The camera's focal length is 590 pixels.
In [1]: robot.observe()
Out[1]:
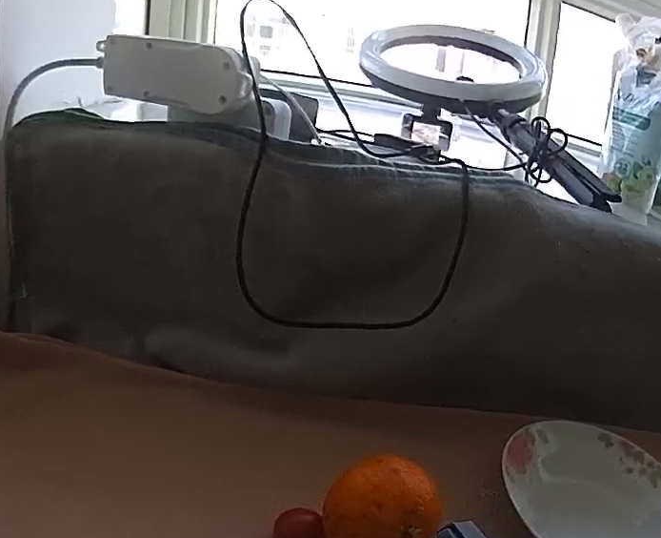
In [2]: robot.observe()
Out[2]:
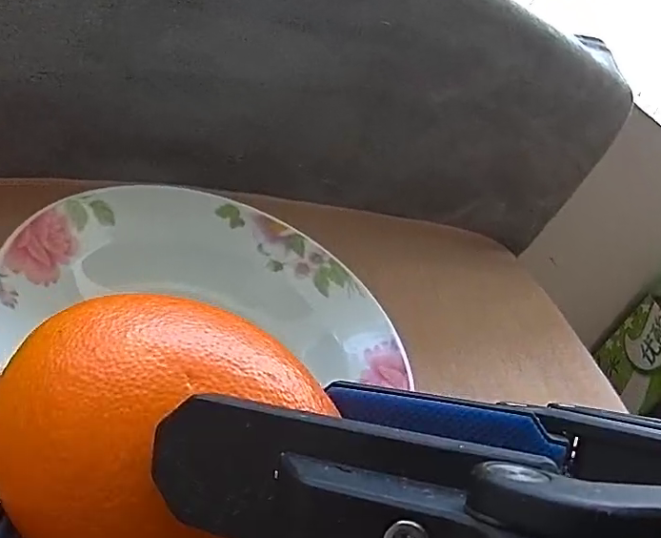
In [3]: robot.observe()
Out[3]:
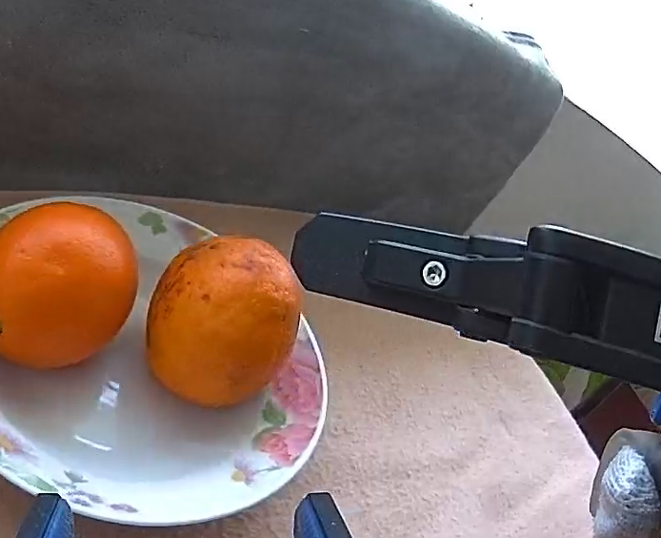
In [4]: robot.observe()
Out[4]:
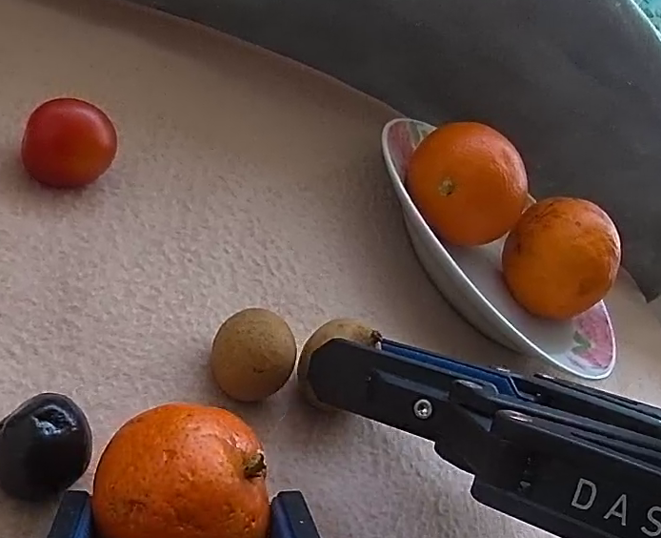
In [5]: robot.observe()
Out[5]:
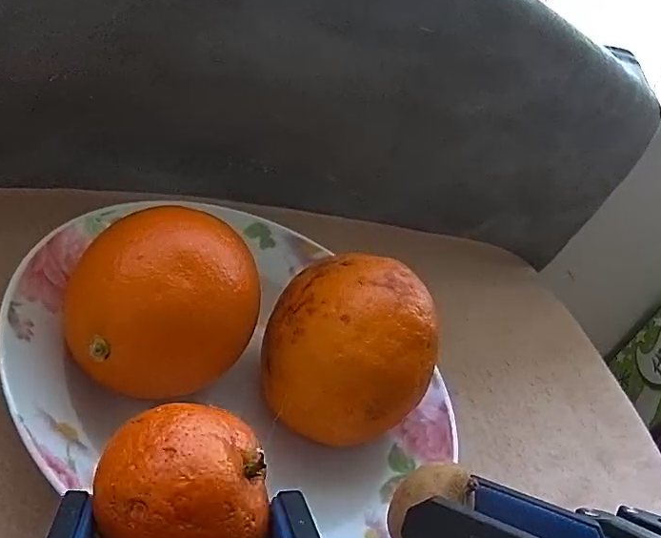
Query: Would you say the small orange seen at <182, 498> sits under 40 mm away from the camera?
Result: no
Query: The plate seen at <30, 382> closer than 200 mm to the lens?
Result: yes
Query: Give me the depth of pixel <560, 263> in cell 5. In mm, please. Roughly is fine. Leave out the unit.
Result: 535
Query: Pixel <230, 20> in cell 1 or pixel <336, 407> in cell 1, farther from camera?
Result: pixel <230, 20> in cell 1
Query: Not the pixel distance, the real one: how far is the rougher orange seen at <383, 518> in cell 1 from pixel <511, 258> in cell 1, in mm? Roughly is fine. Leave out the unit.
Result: 216
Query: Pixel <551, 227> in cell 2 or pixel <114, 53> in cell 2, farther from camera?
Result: pixel <551, 227> in cell 2
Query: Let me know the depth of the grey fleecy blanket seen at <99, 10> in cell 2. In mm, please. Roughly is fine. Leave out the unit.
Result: 211
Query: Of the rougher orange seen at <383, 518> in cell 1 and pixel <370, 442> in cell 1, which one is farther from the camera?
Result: pixel <370, 442> in cell 1
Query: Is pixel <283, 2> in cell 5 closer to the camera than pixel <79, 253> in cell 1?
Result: yes
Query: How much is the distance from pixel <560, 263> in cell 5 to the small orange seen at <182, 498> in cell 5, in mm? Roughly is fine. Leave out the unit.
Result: 508
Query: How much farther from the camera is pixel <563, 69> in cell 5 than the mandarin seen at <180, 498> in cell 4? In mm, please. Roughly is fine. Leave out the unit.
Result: 242
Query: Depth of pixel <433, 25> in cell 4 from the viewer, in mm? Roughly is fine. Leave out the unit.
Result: 321
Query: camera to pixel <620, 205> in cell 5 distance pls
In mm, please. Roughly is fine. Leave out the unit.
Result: 514
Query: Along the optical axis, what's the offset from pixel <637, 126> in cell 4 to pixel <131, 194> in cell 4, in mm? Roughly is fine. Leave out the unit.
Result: -206
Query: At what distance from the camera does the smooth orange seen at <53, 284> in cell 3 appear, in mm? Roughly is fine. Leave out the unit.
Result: 191
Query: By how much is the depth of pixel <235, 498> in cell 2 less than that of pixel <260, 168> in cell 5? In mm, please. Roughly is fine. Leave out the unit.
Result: 226
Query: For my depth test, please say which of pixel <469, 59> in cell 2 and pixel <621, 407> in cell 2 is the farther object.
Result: pixel <621, 407> in cell 2
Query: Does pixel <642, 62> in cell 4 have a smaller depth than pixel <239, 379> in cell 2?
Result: no
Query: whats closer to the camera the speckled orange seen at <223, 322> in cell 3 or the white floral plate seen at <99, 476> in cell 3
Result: white floral plate
